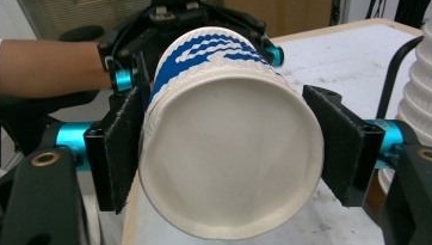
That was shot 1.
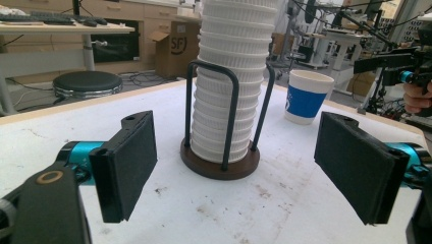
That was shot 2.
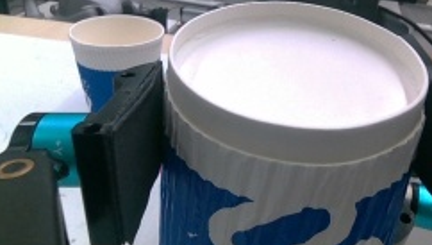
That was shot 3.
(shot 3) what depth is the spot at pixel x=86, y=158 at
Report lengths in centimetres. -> Roughly 7.3cm.
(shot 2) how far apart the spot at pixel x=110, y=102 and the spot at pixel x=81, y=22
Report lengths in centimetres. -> The distance is about 129.9cm.
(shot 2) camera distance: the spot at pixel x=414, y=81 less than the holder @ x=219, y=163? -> no
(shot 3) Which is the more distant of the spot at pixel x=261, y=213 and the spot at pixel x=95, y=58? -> Farther: the spot at pixel x=95, y=58
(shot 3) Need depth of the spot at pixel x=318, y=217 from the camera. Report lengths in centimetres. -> Looks like 7.3cm.
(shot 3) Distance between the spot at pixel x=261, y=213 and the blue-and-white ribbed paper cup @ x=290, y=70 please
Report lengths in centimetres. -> Approximately 3.3cm.
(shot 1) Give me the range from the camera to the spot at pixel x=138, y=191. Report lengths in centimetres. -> About 27.6cm.
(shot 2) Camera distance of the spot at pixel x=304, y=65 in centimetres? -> Somewhere near 444.8cm.
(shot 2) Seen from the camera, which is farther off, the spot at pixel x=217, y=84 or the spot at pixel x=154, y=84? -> The more distant is the spot at pixel x=154, y=84.
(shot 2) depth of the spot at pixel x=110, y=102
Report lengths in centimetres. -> The depth is 41.8cm.
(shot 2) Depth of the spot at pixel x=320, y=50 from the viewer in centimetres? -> I'd estimate 436.4cm.
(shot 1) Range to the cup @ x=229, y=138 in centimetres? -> The camera is 8.0cm from the cup @ x=229, y=138.
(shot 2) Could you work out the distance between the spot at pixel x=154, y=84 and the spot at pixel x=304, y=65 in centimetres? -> Straight line: 325.4cm.
